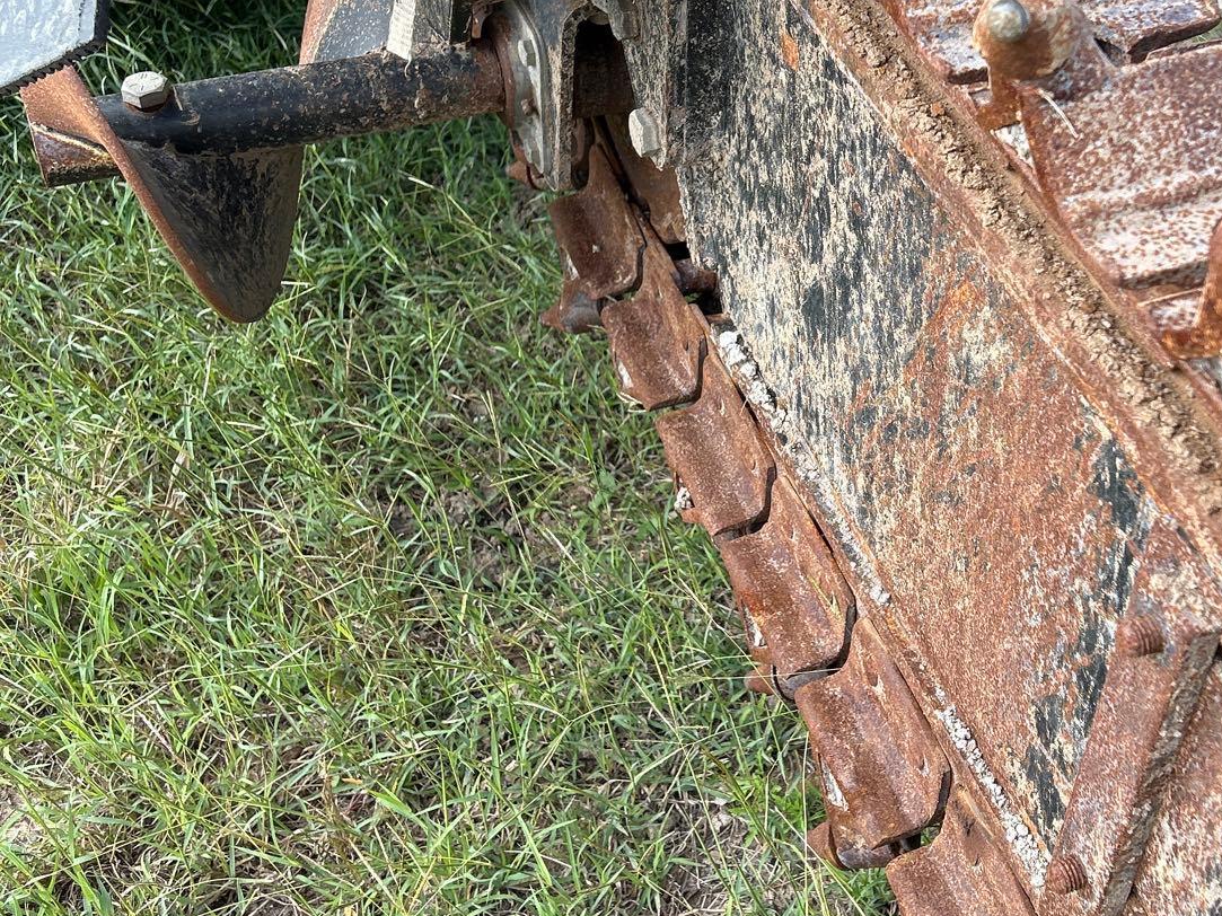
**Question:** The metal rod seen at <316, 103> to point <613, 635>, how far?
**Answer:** 0.45 meters

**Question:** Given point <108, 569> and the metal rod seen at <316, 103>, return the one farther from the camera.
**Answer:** point <108, 569>

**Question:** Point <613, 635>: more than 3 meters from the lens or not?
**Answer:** no

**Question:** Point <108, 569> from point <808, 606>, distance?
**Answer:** 0.54 meters

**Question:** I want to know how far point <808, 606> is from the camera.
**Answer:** 1.55 meters

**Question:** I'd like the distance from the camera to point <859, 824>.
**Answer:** 1.44 meters

